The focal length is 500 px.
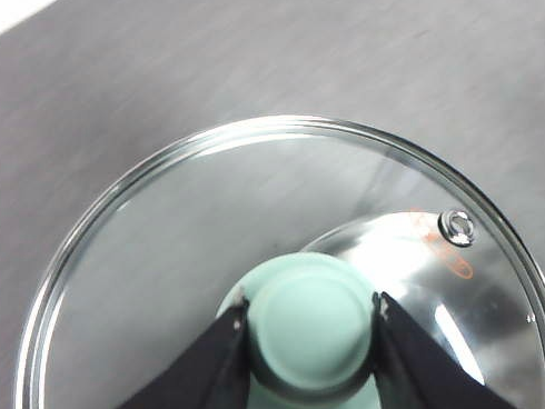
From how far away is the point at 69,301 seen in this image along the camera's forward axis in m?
0.15

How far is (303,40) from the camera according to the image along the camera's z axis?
48.8 cm

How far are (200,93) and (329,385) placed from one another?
1.291 ft

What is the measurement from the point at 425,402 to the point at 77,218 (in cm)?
38.2

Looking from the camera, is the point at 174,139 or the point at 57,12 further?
the point at 57,12

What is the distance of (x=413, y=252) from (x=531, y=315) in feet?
0.13

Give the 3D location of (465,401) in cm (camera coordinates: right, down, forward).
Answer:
(2.9, 3.0, 7.5)

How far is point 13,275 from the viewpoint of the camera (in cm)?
39.8

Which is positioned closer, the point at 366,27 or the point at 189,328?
the point at 189,328

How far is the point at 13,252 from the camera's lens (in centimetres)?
40.5

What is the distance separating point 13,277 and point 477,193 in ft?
1.16

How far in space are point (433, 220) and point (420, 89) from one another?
330 millimetres

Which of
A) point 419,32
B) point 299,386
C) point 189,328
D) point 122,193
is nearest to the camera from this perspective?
point 299,386

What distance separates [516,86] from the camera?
18.11 inches

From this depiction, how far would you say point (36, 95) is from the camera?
0.47 meters

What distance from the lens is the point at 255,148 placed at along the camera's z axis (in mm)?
175

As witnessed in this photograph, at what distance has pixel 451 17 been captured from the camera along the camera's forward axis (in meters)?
0.50

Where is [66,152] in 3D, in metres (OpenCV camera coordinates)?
(-0.173, -0.044, 0.441)

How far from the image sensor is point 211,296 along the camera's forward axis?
1.249ft

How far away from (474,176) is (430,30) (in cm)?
16.5

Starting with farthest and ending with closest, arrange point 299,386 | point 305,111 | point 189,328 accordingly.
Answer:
point 305,111 → point 189,328 → point 299,386

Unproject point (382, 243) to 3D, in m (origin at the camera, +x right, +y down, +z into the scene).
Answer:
(0.037, 0.013, 0.169)

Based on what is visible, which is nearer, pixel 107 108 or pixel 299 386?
pixel 299 386
